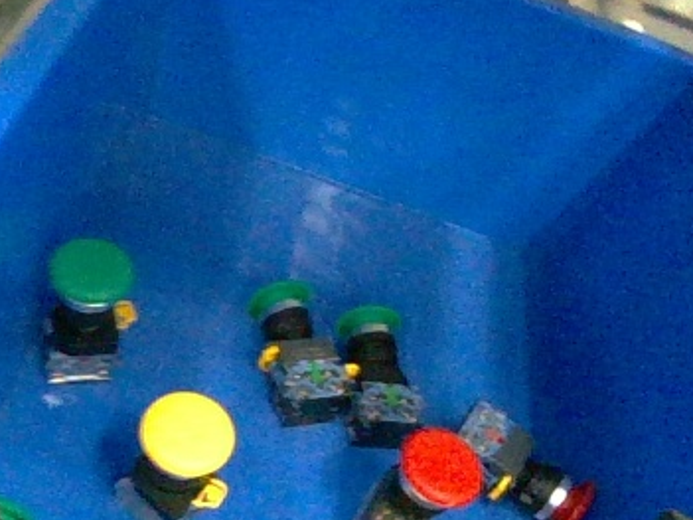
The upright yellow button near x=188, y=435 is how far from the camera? approx. 0.31 m
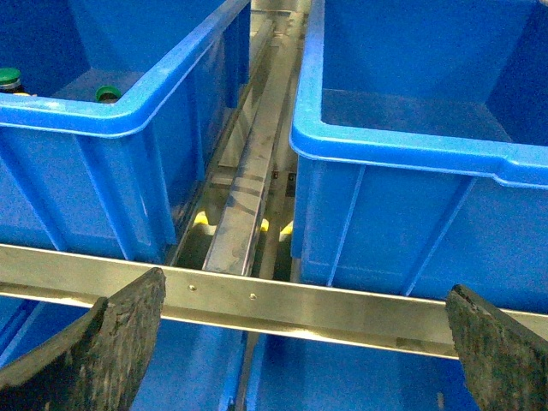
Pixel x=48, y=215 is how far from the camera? approx. 0.28 m
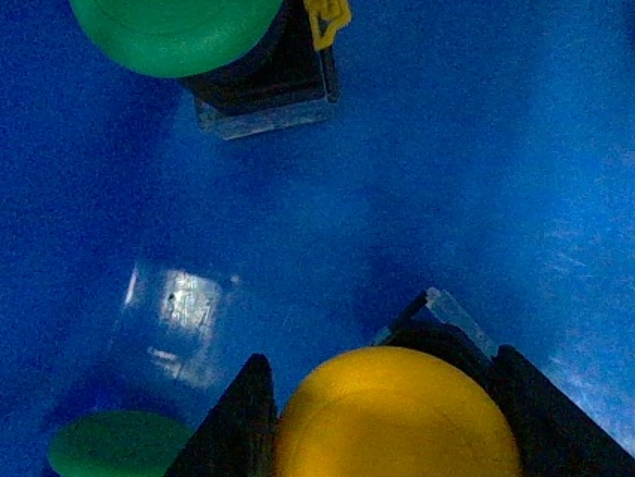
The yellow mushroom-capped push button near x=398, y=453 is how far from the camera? approx. 0.08 m
